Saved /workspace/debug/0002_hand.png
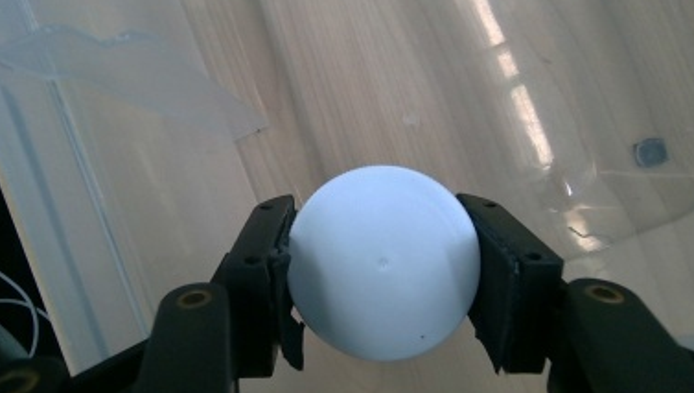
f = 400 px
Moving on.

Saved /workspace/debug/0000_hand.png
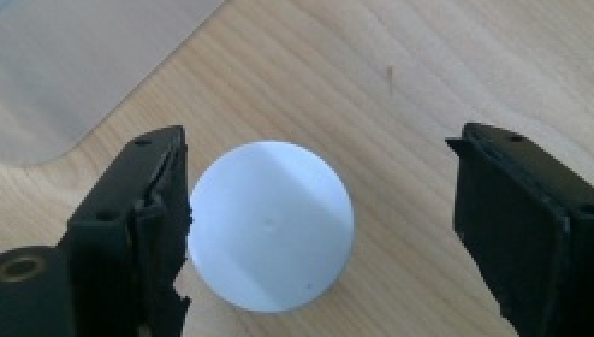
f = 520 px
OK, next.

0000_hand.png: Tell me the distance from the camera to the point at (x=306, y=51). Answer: 18.3 centimeters
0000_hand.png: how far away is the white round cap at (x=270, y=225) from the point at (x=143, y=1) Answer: 10.4 centimeters
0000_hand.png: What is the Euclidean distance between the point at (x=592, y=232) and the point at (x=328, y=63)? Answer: 12.5 centimeters
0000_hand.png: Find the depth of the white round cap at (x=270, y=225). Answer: 12.6 centimeters
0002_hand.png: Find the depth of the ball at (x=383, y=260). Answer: 8.3 centimeters
